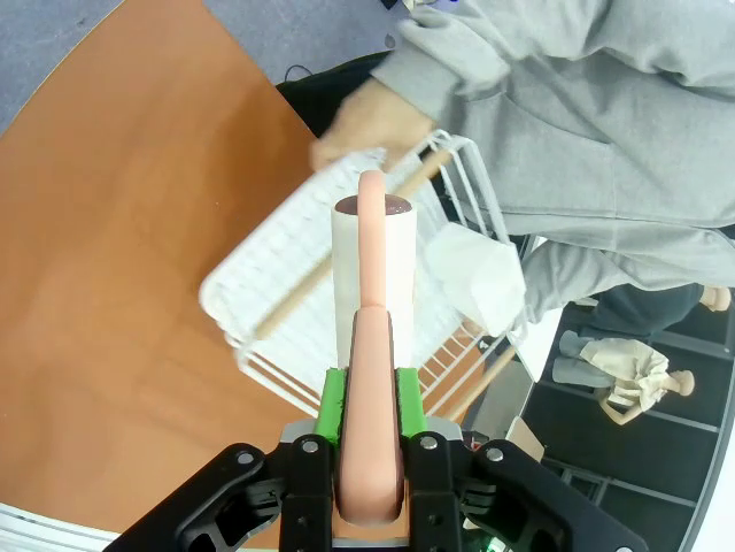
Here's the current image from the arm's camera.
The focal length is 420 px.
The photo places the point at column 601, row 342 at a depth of 257 cm.
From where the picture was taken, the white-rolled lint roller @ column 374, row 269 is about 16 cm away.
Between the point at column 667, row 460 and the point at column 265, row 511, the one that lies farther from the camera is the point at column 667, row 460.
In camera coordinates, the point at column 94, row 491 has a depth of 37 cm.
